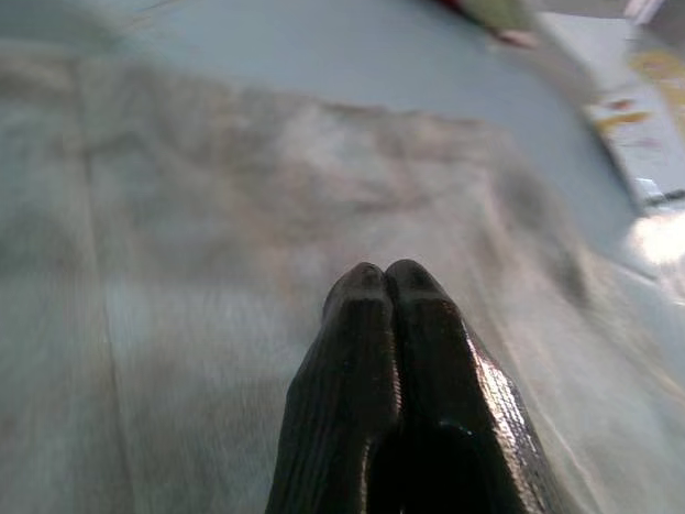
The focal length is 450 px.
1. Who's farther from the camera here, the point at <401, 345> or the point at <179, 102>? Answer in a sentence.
Of the point at <401, 345> and the point at <179, 102>, the one with the larger depth is the point at <179, 102>.
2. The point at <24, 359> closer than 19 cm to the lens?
yes
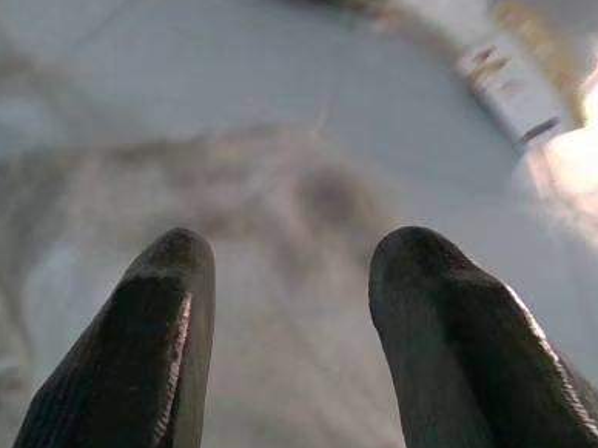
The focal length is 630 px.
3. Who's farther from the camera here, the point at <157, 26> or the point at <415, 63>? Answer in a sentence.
Of the point at <157, 26> and the point at <415, 63>, the one with the larger depth is the point at <415, 63>.
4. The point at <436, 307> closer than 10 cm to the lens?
yes
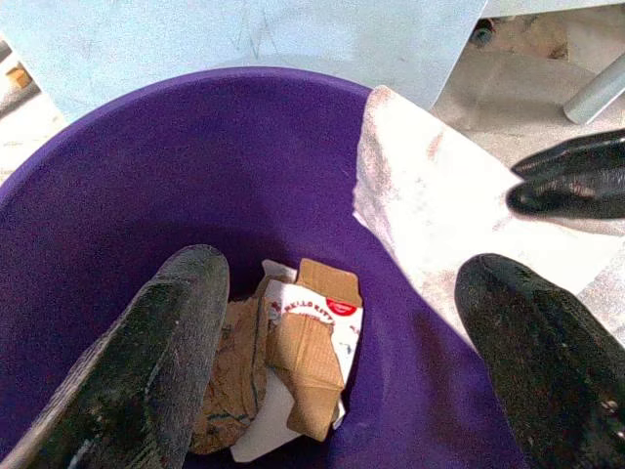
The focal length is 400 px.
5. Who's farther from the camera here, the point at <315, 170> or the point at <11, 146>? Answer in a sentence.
Of the point at <315, 170> and the point at <11, 146>, the one with the larger depth is the point at <11, 146>.
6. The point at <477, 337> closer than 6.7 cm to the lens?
no
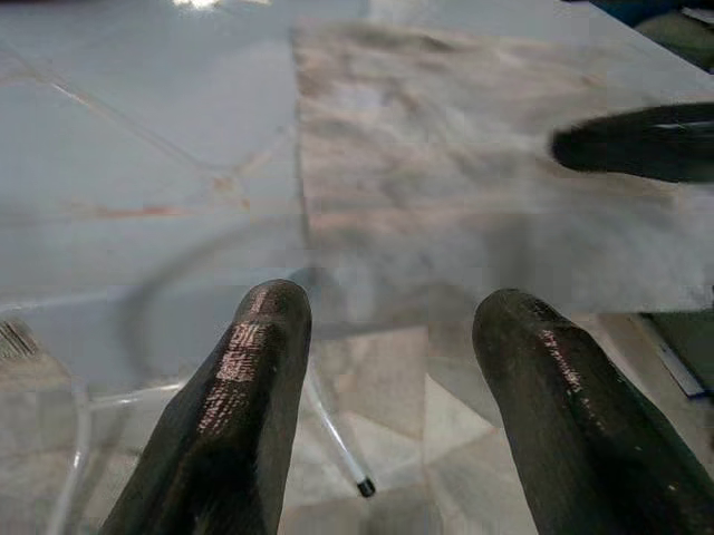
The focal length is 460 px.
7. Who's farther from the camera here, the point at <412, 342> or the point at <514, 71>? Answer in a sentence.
Of the point at <412, 342> and the point at <514, 71>, the one with the larger depth is the point at <412, 342>.
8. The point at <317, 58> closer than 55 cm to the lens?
yes
